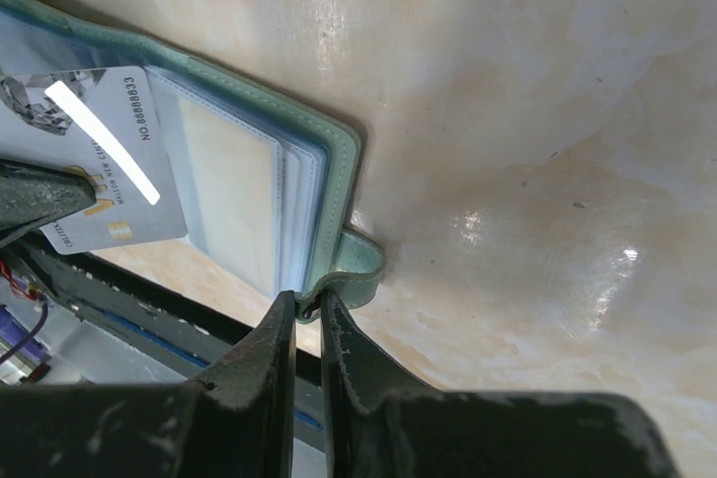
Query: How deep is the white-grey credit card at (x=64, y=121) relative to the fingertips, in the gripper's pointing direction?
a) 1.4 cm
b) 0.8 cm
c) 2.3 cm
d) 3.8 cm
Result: d) 3.8 cm
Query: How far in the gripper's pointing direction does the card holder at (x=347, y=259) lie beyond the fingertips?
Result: 1.5 cm
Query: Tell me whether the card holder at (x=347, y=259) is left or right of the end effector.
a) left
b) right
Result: b) right
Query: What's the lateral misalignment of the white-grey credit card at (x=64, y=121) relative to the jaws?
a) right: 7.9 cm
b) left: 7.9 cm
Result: b) left: 7.9 cm
